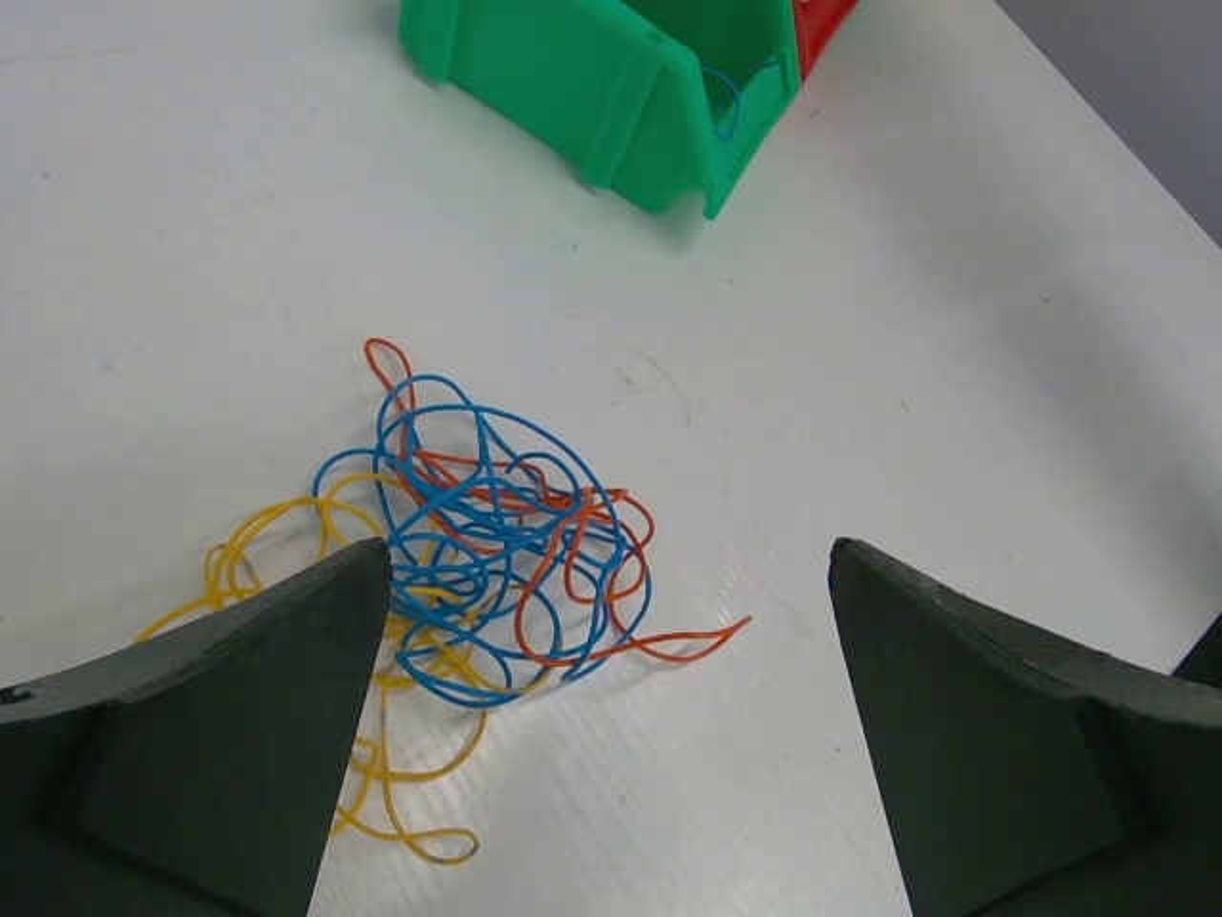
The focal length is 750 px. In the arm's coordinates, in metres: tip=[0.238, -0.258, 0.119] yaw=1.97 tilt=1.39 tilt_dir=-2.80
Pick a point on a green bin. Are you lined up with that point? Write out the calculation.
Green bin: pixel (659, 96)
Where the gripper would land, going straight down: (522, 655)
Error right in the picture ≈ 0.034 m
Error up in the picture ≈ 0.218 m
Picture right, in the arm's axes = (cos(yaw), sin(yaw)) = (cos(1.97), sin(1.97)) = (-0.389, 0.921)
Picture up, in the arm's axes = (-sin(yaw), cos(yaw)) = (-0.921, -0.389)
Move = error right × picture right + error up × picture up = 0.034 × (-0.389, 0.921) + 0.218 × (-0.921, -0.389) = (-0.214, -0.053) m
New position = tip + move = (0.238, -0.258) + (-0.214, -0.053) = (0.024, -0.311) m
Distance to move = √((-0.214)² + (-0.053)²) = 0.220 m
Lined up (within 0.02 m)? 0.220 ≥ 0.02, so no
